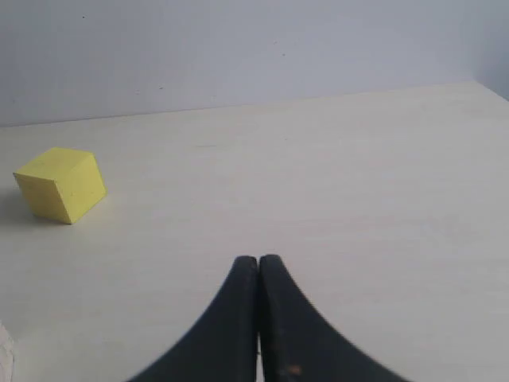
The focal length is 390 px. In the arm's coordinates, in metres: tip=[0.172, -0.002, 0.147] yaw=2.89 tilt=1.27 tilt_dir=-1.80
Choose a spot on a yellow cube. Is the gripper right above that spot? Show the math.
Yellow cube: pixel (60, 183)
Going straight down, the gripper lands: below the picture
Error right in the picture ≈ -0.211 m
Error up in the picture ≈ 0.251 m
Picture right, in the arm's axes = (cos(yaw), sin(yaw)) = (cos(2.89), sin(2.89)) = (-0.969, 0.249)
Picture up, in the arm's axes = (-sin(yaw), cos(yaw)) = (-0.249, -0.969)
Move = error right × picture right + error up × picture up = -0.211 × (-0.969, 0.249) + 0.251 × (-0.249, -0.969) = (0.142, -0.296) m
Target = tip + move = (0.172, -0.002) + (0.142, -0.296) = (0.314, -0.298) m
Length of the move = √(0.142² + (-0.296)²) = 0.328 m
Lined up (within 0.02 m)? 0.328 ≥ 0.02, so no
